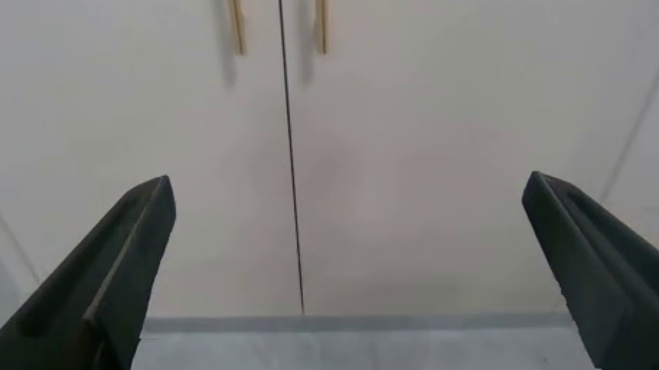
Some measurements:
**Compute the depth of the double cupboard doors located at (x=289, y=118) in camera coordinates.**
Looks like 549 millimetres.

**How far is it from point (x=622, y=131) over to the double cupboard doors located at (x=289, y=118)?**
About 397 millimetres, straight-line.

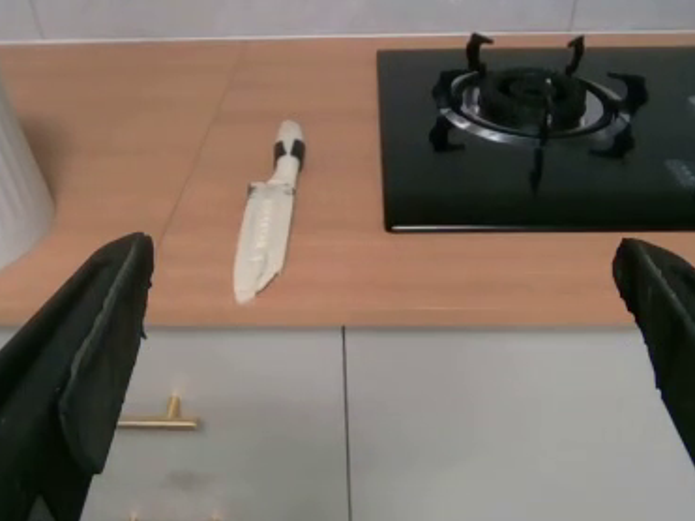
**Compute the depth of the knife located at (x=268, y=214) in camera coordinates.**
Looks like 529 millimetres.

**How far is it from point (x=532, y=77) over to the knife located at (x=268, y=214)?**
About 381 millimetres, straight-line.

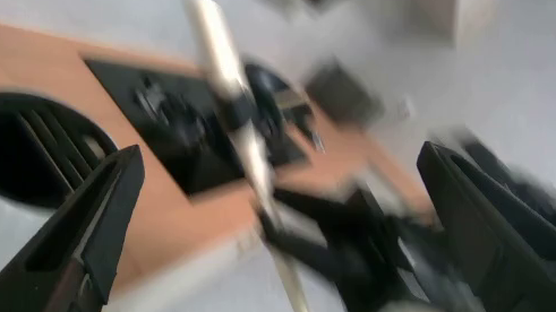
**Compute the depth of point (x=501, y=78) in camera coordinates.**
Looks like 2105 millimetres.

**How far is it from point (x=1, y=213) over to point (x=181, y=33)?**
About 1000 millimetres, straight-line.

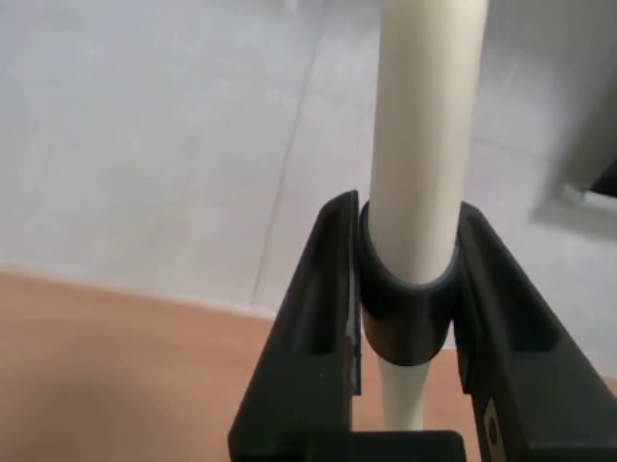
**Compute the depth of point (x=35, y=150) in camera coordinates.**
Looks like 746 millimetres.

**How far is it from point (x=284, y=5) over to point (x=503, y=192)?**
About 447 millimetres, straight-line.

